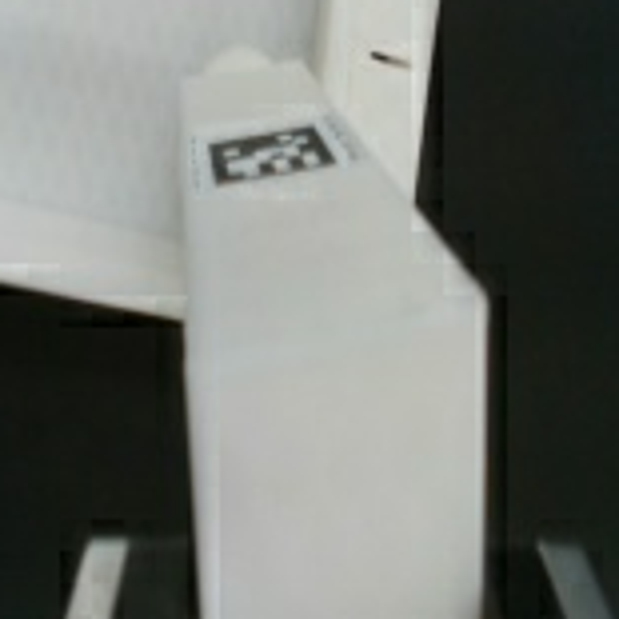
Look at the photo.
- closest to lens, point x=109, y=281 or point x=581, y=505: point x=109, y=281
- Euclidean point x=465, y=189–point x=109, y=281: 0.109 m
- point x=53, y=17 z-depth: 0.174 m
